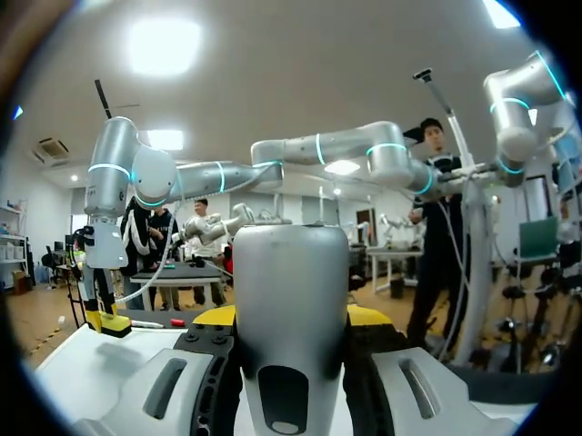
Tell me which of the spot at pixel (318, 138) and the spot at pixel (408, 296) sits nearer to the lens. the spot at pixel (318, 138)
Say the depth of the spot at pixel (213, 163). In metres, please. about 0.48 m
Report the depth value at the spot at pixel (169, 111). In metres, please. about 1.79 m
Which of the spot at pixel (349, 123) and the spot at pixel (303, 180) is at the greater distance from the camera? the spot at pixel (303, 180)
In this picture, how far from the camera is the spot at pixel (349, 222) (metres)? about 5.21 m
